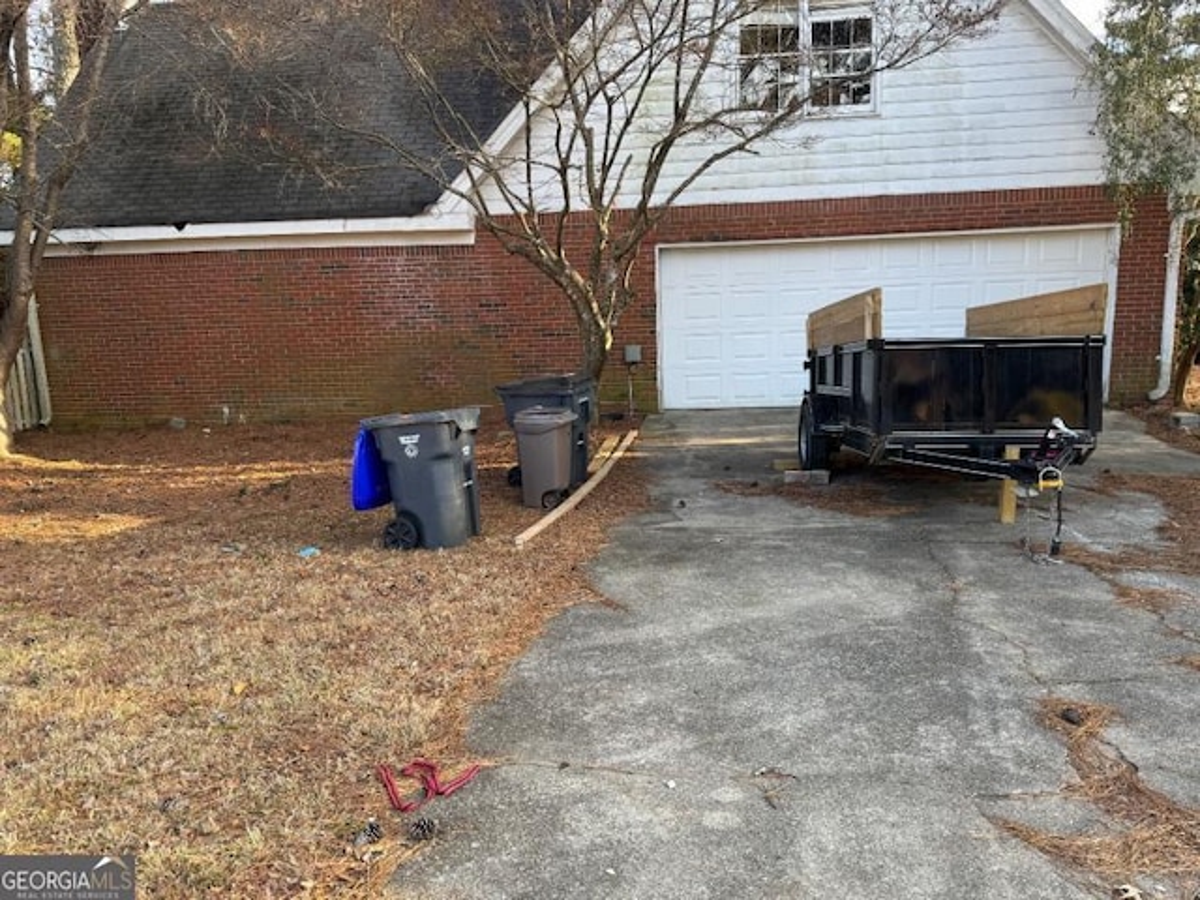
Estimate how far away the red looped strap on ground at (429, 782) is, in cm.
315.2
